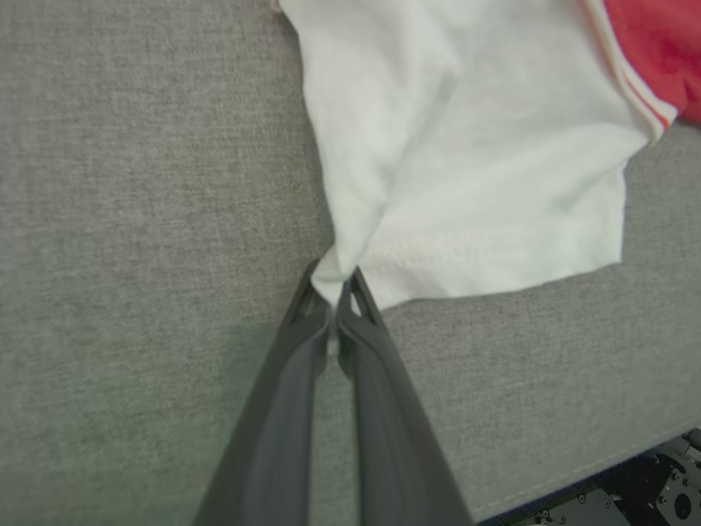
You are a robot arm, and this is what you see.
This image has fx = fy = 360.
Question: Which is farther from the spot the photo was taken from, the spot at column 487, row 447 or the spot at column 161, row 430?
Answer: the spot at column 487, row 447

Question: Between the spot at column 510, row 478 and the spot at column 359, row 343, what's closest to the camera?
Answer: the spot at column 359, row 343

Question: Give me the depth of the spot at column 54, row 336. Roughly is fine. Spell it out.
Answer: eight centimetres

Question: Is the spot at column 686, row 474 nearer to the point the photo was taken from than the spot at column 388, row 90?
Answer: no

Question: Straight-line distance, the spot at column 54, row 336 to the spot at column 161, row 430? Roughly is fine. Spell it out.
Answer: three centimetres

